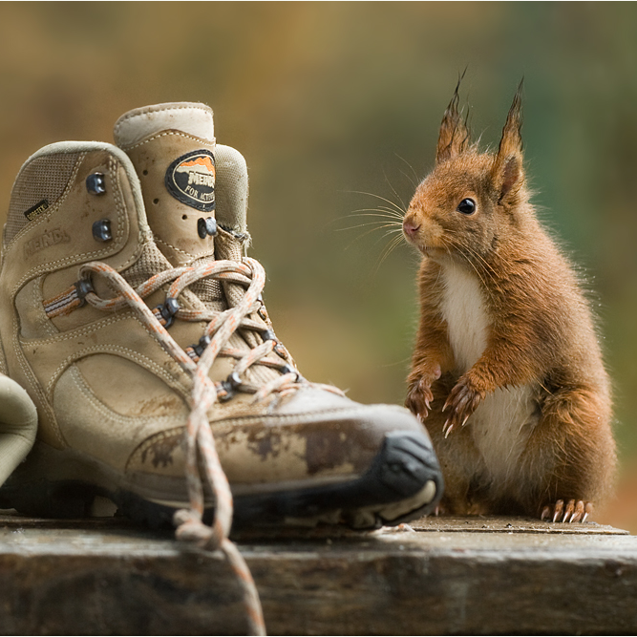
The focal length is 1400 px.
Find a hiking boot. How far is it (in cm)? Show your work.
Location: (173, 348)
Edges: (24, 164), (364, 527)
Apparent size = √((364 - 24)² + (527 - 164)²) = 497 px
Real size ≈ 26.1 cm
Distance from the camera = focal length × real size / apparent size = 1400 × 26.1 / 497 = 73.5 cm
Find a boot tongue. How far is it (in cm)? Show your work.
Location: (174, 175)
Edges: (160, 104), (191, 263)
Apparent size = √((191 - 160)² + (263 - 104)²) = 162 px
Real size ≈ 8.7 cm
Distance from the camera = focal length × real size / apparent size = 1400 × 8.7 / 162 = 75.2 cm
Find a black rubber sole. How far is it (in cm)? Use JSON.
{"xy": [350, 497], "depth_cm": 65.4}
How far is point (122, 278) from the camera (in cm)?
73.9
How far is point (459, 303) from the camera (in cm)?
90.9
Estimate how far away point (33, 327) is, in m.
0.77
